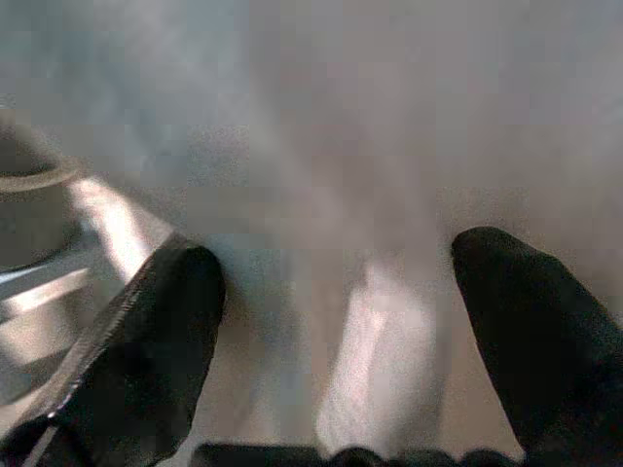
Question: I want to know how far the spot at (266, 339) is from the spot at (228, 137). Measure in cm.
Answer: Roughly 4.3 centimetres in a straight line.

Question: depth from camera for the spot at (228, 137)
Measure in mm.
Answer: That's 66 millimetres.

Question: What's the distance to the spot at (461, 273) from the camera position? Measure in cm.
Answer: I'd estimate 8.5 centimetres.

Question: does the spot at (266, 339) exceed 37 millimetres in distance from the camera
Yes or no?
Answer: Yes

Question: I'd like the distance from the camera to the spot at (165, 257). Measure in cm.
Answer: Close to 7.0 centimetres.

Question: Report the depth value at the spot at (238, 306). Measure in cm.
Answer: Estimated at 8.2 centimetres.

